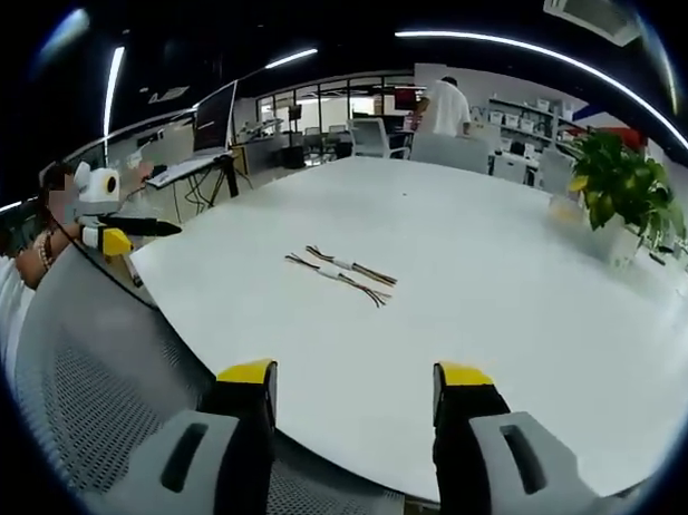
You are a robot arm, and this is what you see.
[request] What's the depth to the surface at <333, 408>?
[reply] 17.1 centimeters
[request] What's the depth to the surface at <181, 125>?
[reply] 379.1 centimeters
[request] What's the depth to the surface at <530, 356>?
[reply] 18.3 centimeters
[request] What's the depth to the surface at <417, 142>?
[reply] 119.9 centimeters
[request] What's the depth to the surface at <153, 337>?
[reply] 22.6 centimeters
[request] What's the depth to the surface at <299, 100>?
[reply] 506.8 centimeters
